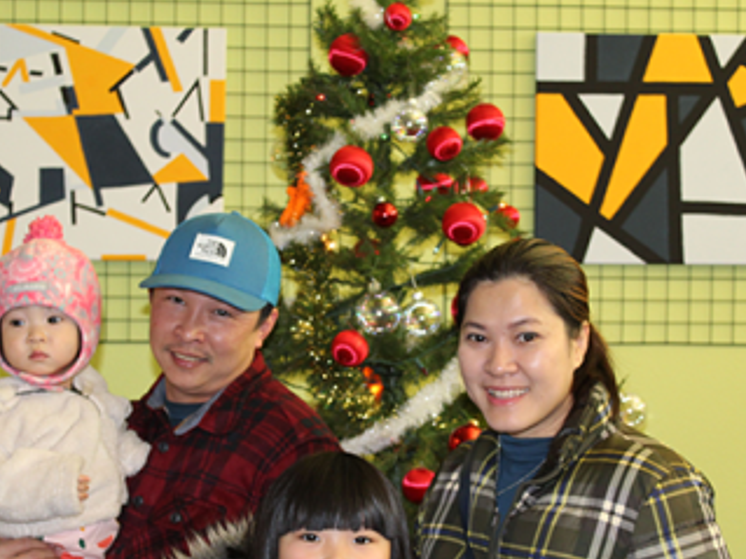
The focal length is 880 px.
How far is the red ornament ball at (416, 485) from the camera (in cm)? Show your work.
Endpoints: (424, 467), (407, 499)
Physical size: about 10.1 cm
Apparent size = sqrt((424 - 407)^2 + (499 - 467)^2) = 36 px
Distance = focal length * physical size / apparent size = 880 * 10.1 / 36 = 246.9 cm
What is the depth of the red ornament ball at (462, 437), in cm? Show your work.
Endpoints: (447, 443), (481, 428)
Physical size: about 10.4 cm
Apparent size = sqrt((481 - 447)^2 + (443 - 428)^2) = 37 px
Distance = focal length * physical size / apparent size = 880 * 10.4 / 37 = 247.4 cm
